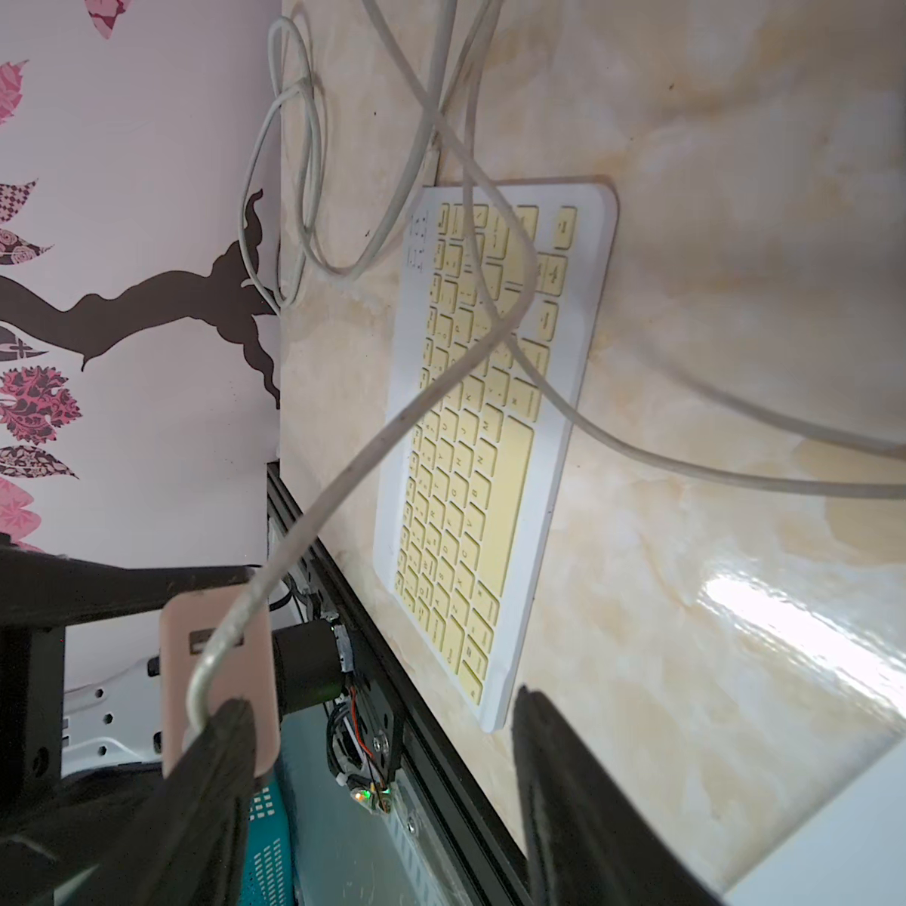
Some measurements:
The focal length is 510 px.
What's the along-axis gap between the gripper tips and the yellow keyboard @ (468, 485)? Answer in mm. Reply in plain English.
167 millimetres ahead.
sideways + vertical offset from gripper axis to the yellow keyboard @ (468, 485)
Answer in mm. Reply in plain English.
It's 46 millimetres right and 54 millimetres down in the gripper's frame.
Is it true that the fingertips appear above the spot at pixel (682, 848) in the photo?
Yes.
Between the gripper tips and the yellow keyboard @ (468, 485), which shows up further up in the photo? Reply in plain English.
The yellow keyboard @ (468, 485) is further up in the photo.
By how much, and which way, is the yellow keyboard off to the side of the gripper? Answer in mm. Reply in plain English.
Looks like 46 millimetres right.
